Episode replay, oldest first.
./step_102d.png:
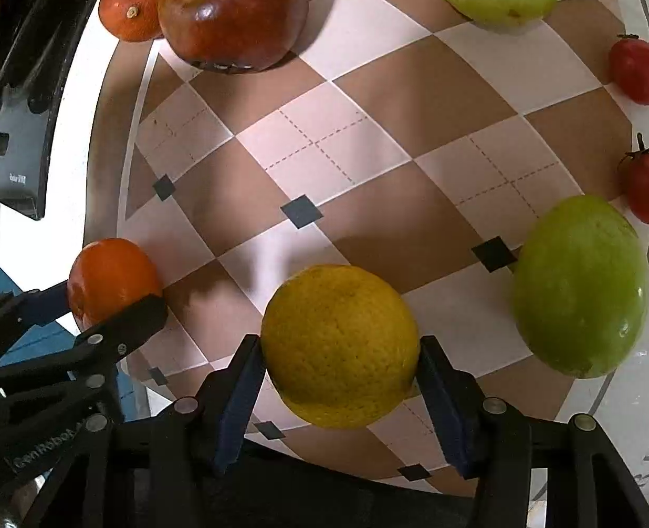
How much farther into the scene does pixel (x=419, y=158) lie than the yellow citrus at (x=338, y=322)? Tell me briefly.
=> Pixel (x=419, y=158) sits 2.9 cm further back.
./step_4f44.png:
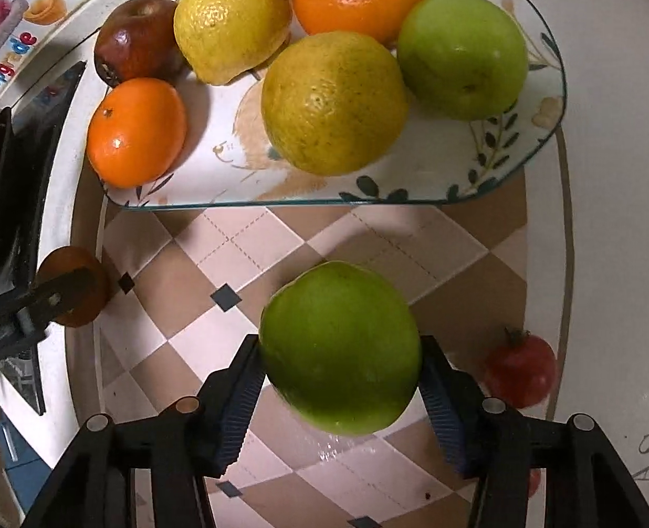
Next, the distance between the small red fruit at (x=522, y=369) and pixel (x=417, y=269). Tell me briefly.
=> They're about 6.2 cm apart.
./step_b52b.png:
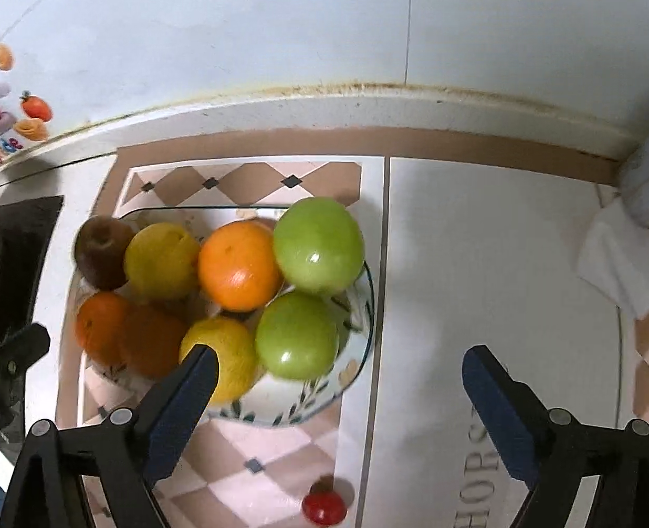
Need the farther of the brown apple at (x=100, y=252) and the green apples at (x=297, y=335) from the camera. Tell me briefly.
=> The brown apple, it's more distant.
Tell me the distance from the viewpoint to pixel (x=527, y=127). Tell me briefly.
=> 24.6 cm.
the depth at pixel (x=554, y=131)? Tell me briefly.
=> 24.1 cm or so.
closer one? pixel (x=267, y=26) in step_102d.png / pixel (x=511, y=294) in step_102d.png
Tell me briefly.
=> Going with pixel (x=267, y=26) in step_102d.png.
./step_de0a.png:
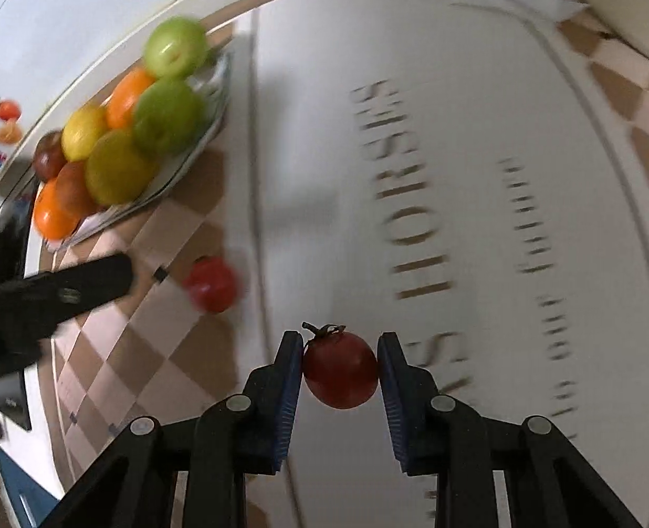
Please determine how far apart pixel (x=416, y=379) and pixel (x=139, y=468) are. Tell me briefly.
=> The distance is about 7.9 cm.
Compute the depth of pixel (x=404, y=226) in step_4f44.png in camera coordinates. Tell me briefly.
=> Maybe 14.0 cm.
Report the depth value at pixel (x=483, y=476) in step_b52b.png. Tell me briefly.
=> It's 18.4 cm away.
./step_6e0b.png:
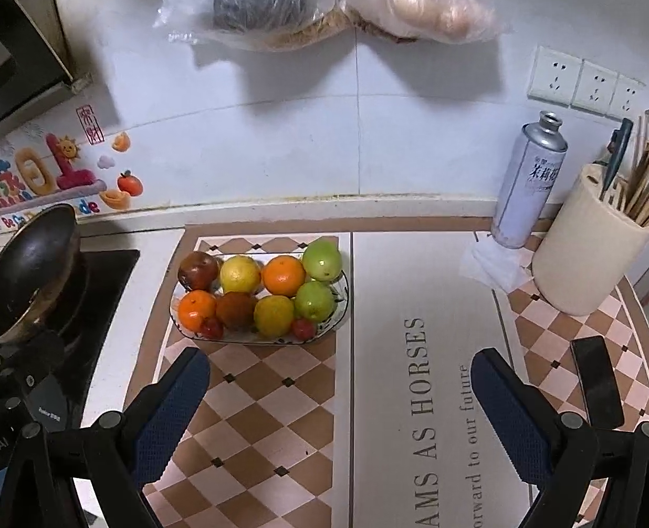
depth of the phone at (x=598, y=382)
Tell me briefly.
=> The camera is 32.9 cm from the phone at (x=598, y=382).
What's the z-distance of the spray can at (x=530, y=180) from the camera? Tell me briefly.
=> About 40.6 cm from the camera.
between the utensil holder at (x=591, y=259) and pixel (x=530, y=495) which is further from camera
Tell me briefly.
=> The utensil holder at (x=591, y=259).
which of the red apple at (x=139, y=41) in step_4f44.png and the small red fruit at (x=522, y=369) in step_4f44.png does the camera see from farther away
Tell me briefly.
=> The farther one is the red apple.
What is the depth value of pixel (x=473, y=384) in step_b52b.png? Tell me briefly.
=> I'd estimate 9.8 cm.
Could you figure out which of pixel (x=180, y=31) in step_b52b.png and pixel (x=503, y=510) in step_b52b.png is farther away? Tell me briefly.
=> Pixel (x=180, y=31) in step_b52b.png, by depth.
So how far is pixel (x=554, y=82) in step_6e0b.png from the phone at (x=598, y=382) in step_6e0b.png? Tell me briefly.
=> Roughly 46.0 cm in a straight line.
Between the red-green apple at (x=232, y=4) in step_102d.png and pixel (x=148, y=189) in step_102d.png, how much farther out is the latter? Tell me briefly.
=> 8.1 cm more distance.
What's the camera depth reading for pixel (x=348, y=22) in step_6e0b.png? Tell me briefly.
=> Approximately 30.7 cm.
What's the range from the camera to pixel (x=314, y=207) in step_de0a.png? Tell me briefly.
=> I'd say 18.3 cm.
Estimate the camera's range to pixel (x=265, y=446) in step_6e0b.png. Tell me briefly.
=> It's roughly 35.3 cm from the lens.
